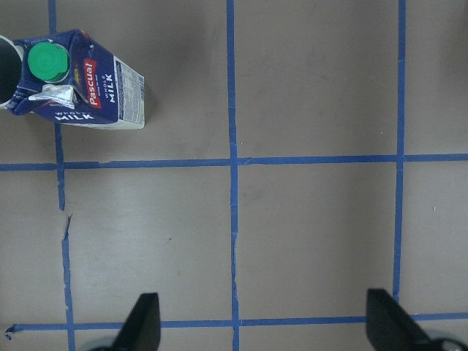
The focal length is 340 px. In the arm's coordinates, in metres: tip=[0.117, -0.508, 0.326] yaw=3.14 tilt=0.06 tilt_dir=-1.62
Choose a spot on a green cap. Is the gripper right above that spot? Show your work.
Green cap: pixel (47, 58)
Going straight down, the gripper lands at: (244, 208)
Gap right in the image ≈ -0.164 m
Gap up in the image ≈ 0.154 m
Image right, in the arm's axes = (cos(yaw), sin(yaw)) = (cos(3.14), sin(3.14)) = (-1.000, 0.002)
Image up, in the arm's axes = (-sin(yaw), cos(yaw)) = (-0.002, -1.000)
Move = gap right × image right + gap up × image up = -0.164 × (-1.000, 0.002) + 0.154 × (-0.002, -1.000) = (0.164, -0.154) m
Goal = tip + move = (0.117, -0.508) + (0.164, -0.154) = (0.281, -0.662) m
Length of the move = √(0.164² + (-0.154)²) = 0.225 m
Lined up (within 0.02 m)? 0.225 ≥ 0.02, so no
